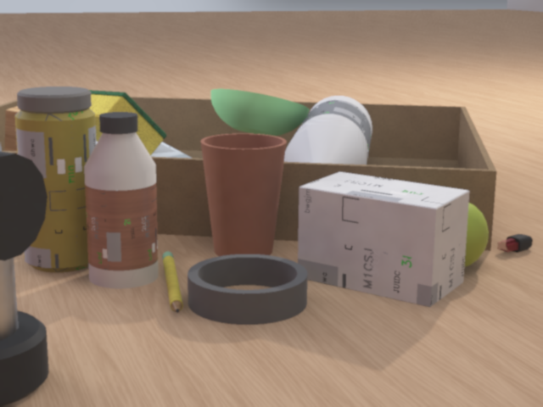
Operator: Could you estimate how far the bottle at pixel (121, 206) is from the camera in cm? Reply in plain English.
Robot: The distance between the camera and the bottle at pixel (121, 206) comes out to 69.6 cm.
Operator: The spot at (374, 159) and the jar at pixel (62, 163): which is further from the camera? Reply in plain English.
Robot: Seen from the camera, of the spot at (374, 159) and the jar at pixel (62, 163) the further one is the spot at (374, 159).
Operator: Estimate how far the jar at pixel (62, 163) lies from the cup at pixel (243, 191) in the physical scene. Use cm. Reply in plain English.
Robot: The distance from the cup at pixel (243, 191) to the jar at pixel (62, 163) is 15.3 cm.
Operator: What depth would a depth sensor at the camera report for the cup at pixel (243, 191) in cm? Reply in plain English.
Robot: The image puts the cup at pixel (243, 191) at a depth of 76.1 cm.
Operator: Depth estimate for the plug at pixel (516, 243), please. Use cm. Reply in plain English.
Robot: Looking through the camera, the plug at pixel (516, 243) is about 80.8 cm away.
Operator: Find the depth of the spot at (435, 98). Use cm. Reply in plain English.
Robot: The camera sees the spot at (435, 98) at a depth of 179.6 cm.
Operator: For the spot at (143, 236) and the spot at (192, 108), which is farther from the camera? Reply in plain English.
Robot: Out of the spot at (143, 236) and the spot at (192, 108), the one further from the camera is the spot at (192, 108).
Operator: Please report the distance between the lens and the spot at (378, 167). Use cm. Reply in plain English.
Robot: The spot at (378, 167) sits 81.3 cm from the camera.
